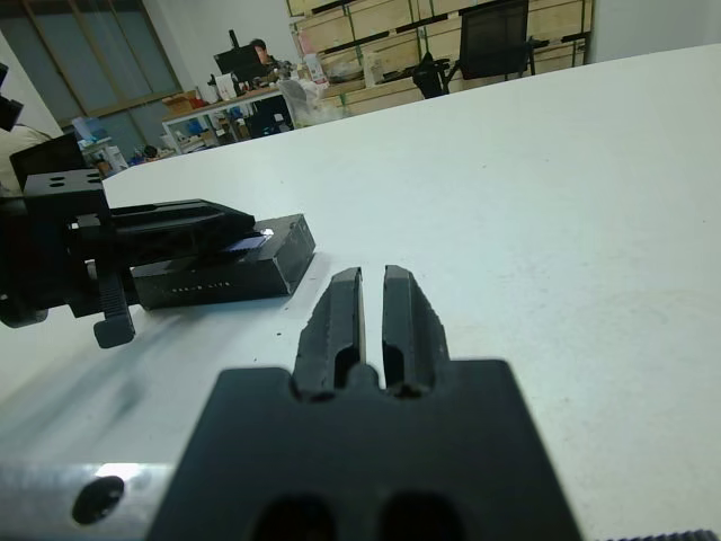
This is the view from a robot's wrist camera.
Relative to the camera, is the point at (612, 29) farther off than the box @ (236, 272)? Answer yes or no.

Yes

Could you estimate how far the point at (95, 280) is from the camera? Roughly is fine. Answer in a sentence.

That's 8 inches.

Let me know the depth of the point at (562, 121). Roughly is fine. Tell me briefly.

Somewhere near 14 inches.

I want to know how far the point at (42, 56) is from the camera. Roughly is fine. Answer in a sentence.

It's roughly 129 inches from the lens.

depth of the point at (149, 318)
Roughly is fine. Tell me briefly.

Roughly 9 inches.

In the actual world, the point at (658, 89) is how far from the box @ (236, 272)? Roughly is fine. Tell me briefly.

Roughly 19 inches.

